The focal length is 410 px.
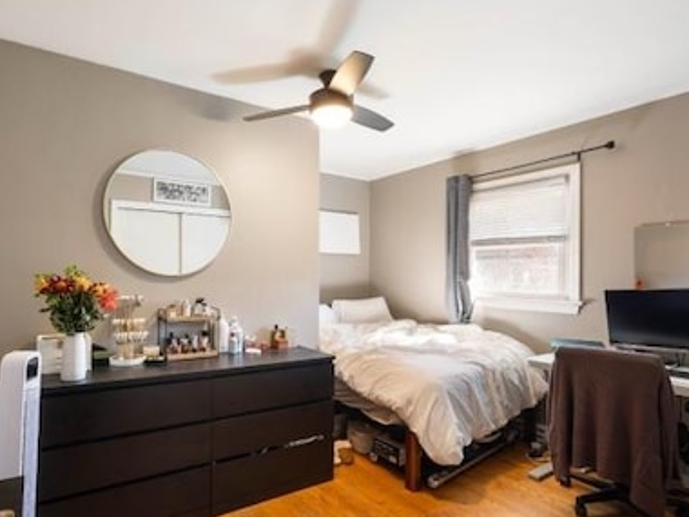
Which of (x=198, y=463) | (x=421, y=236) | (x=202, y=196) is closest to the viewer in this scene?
(x=198, y=463)

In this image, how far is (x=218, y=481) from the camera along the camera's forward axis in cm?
206

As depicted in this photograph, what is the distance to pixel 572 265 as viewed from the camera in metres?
3.39

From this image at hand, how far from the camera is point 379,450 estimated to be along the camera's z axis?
2738 mm

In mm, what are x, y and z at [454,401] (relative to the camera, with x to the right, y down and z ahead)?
(621, 853, 2443)

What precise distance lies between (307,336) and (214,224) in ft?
3.55

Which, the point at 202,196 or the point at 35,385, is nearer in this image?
the point at 35,385

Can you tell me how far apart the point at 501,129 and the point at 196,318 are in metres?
2.86

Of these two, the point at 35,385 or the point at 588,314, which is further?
the point at 588,314

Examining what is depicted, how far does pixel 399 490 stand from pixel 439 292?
2211mm

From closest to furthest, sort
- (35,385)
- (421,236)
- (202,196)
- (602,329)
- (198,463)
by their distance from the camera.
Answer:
1. (35,385)
2. (198,463)
3. (202,196)
4. (602,329)
5. (421,236)

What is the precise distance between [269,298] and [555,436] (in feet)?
6.29

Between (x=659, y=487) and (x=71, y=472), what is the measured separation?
2.73m

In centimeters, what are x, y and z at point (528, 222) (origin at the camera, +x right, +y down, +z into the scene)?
(152, -29, 369)

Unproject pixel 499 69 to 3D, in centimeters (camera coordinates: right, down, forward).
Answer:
(88, -109, 258)

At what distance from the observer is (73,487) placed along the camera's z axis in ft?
5.42

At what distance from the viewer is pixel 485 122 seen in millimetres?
3431

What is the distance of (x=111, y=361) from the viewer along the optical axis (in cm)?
208

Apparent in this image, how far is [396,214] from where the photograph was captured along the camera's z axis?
4.78 meters

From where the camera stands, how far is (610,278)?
10.5ft

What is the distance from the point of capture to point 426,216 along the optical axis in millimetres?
4473

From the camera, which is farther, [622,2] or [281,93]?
[281,93]

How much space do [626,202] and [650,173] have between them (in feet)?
0.72
